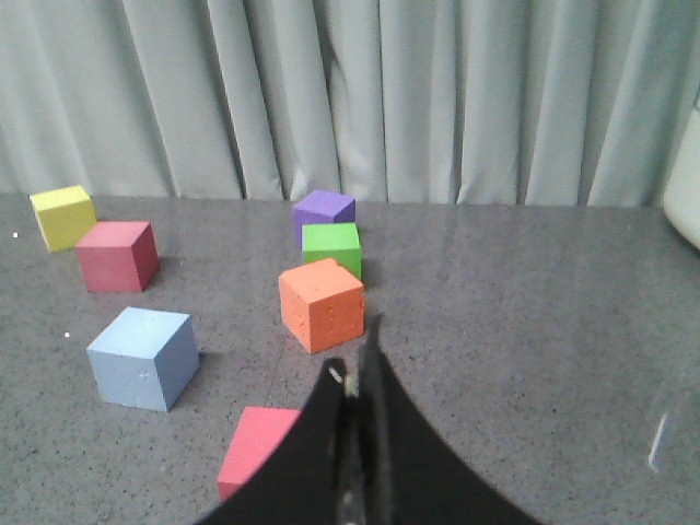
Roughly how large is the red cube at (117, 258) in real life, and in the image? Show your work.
True size ≈ 8.0 cm
Edges: (117, 221), (117, 291)
Size in the image = 291 − 221 = 70 px
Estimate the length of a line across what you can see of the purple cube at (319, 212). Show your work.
True size ≈ 8.0 cm
Edges: (294, 223), (352, 198)
Size in the image = √((352 − 294)² + (223 − 198)²) = 63 px
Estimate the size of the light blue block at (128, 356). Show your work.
True size ≈ 9.3 cm
Edges: (88, 352), (198, 365)
Size in the image = √((198 − 88)² + (365 − 352)²) = 111 px
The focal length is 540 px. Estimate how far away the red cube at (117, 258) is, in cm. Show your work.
Distance = focal length × true size ÷ size in the image = 540 × 8.0 ÷ 70 = 61.7 cm
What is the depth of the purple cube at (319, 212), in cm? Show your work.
Distance = focal length × true size ÷ size in the image = 540 × 8.0 ÷ 63 = 68.6 cm
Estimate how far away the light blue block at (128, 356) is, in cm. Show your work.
Distance = focal length × true size ÷ size in the image = 540 × 9.3 ÷ 111 = 45.2 cm
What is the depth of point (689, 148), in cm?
64.4
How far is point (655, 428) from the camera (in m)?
0.429
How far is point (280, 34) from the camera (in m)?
0.708
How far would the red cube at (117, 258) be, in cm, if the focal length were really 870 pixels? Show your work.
Distance = focal length × true size ÷ size in the image = 870 × 8.0 ÷ 70 = 99.4 cm
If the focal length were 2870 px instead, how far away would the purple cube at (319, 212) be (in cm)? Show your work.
Distance = focal length × true size ÷ size in the image = 2870 × 8.0 ÷ 63 = 364.4 cm
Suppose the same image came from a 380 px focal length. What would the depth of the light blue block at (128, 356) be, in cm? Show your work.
Distance = focal length × true size ÷ size in the image = 380 × 9.3 ÷ 111 = 31.8 cm
